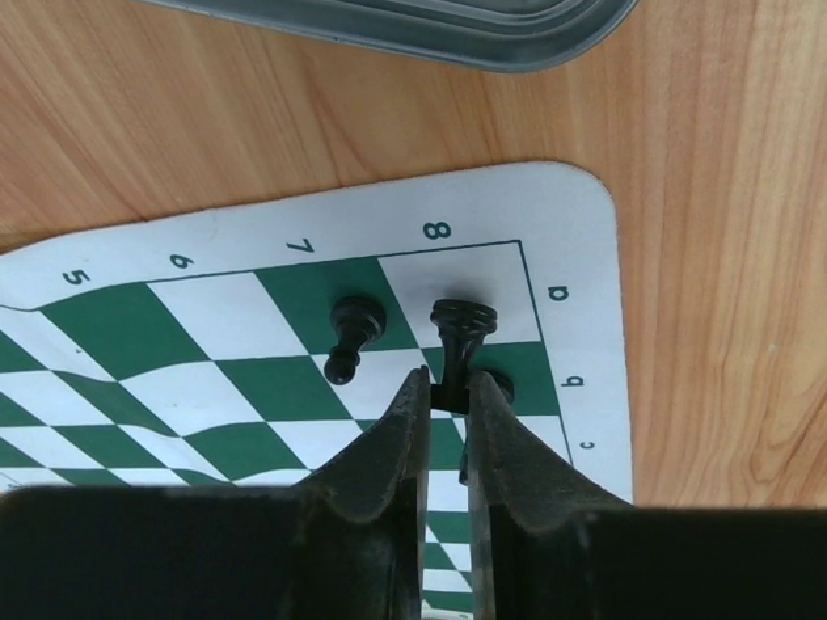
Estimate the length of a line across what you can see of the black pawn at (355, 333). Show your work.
Actual size ≈ 2.3 cm
Edges: (350, 381), (360, 298)
Apparent size = √((360 − 350)² + (381 − 298)²) = 84 px
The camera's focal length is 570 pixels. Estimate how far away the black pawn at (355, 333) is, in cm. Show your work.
Distance = focal length × actual size ÷ apparent size = 570 × 2.3 ÷ 84 = 15.6 cm
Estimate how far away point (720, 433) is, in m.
0.183
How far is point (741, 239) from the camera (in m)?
0.127
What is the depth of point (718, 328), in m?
0.148
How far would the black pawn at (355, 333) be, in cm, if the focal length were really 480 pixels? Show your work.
Distance = focal length × actual size ÷ apparent size = 480 × 2.3 ÷ 84 = 13.1 cm
